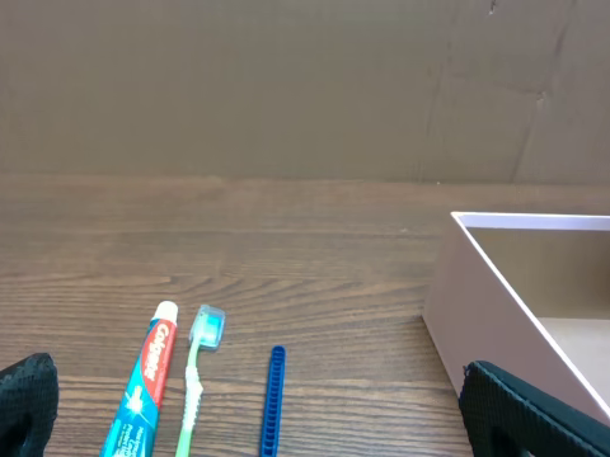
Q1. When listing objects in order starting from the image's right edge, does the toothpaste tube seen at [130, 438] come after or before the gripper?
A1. after

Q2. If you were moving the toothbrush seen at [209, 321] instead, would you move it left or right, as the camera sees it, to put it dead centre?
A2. right

